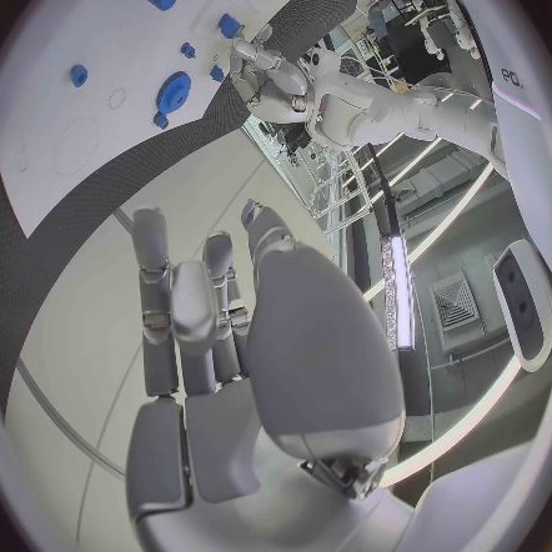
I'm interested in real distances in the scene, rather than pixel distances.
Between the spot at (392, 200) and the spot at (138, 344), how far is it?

163.6 cm

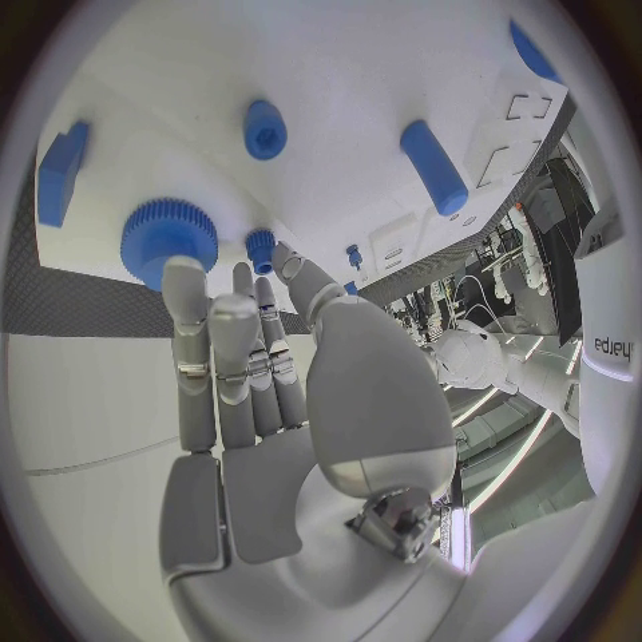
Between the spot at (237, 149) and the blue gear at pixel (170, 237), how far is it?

5.4 cm

